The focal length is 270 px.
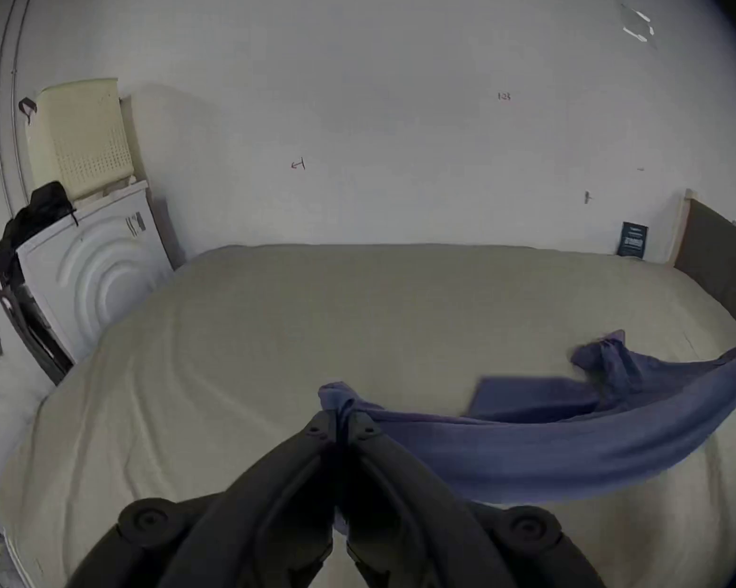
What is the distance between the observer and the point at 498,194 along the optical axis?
738mm

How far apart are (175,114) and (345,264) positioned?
85.3cm

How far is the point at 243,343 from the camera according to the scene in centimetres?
44.2

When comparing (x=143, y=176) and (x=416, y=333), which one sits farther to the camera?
(x=143, y=176)

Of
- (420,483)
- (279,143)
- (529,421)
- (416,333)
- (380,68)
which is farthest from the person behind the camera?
(279,143)

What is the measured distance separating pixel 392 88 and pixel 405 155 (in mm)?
205

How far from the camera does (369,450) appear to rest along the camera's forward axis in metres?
0.079

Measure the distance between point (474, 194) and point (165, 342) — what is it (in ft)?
2.971

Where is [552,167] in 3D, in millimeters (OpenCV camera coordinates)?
(589, -397, 659)

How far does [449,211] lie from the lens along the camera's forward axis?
0.789 metres

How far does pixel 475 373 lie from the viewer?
0.364 metres

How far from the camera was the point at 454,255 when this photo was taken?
2.384ft

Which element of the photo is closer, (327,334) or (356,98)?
(327,334)

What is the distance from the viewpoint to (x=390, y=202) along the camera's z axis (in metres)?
0.797

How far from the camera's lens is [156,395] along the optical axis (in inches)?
12.98

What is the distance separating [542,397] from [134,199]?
3.992 feet

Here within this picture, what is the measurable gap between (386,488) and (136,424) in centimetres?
44.5

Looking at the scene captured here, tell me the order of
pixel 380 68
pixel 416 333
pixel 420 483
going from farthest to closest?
pixel 380 68 > pixel 416 333 > pixel 420 483

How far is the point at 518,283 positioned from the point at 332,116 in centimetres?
67.5

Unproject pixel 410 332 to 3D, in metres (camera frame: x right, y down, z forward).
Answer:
(0.073, 0.066, 0.453)

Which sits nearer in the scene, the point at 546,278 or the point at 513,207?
the point at 546,278

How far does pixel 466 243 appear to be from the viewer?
2.745 feet

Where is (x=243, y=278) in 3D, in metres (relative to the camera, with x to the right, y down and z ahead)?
(-0.333, -0.043, 0.664)
